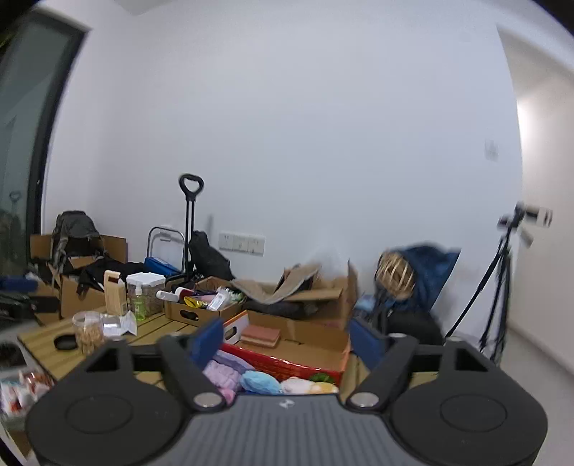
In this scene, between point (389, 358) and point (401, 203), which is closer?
point (389, 358)

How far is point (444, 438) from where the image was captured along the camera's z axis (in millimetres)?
38

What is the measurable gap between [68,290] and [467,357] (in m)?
1.40

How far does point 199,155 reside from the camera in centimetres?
138.5

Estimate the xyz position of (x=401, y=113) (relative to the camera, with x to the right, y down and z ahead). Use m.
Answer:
(0.572, -0.736, 1.114)

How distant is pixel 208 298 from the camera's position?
2.873ft

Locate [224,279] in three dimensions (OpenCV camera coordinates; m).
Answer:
(-0.287, 0.090, 1.180)

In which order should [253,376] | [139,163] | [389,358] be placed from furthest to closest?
1. [139,163]
2. [253,376]
3. [389,358]

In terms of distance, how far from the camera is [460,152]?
3.503ft

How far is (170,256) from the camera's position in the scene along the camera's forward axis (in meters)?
1.49

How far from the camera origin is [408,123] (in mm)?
1115

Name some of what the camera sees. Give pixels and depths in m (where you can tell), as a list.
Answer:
- purple cloths [224,373]: 0.508 m
- blue ball [259,382]: 0.466 m
- box [297,364]

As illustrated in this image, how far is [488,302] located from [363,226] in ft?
2.65

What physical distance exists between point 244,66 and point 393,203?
114.9 centimetres

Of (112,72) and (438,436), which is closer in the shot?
(438,436)

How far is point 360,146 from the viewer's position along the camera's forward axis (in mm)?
1189

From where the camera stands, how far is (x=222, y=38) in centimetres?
124.5

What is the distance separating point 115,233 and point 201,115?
3.266ft
